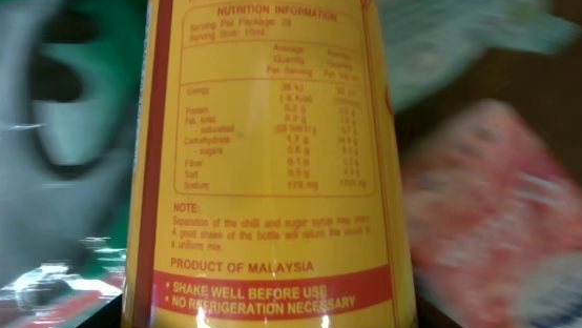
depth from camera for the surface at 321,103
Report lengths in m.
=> Roughly 0.064 meters
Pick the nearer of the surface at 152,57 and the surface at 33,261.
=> The surface at 152,57
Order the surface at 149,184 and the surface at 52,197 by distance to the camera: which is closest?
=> The surface at 149,184
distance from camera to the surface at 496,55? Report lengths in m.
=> Roughly 0.137 meters
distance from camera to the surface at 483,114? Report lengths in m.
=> Roughly 0.134 meters
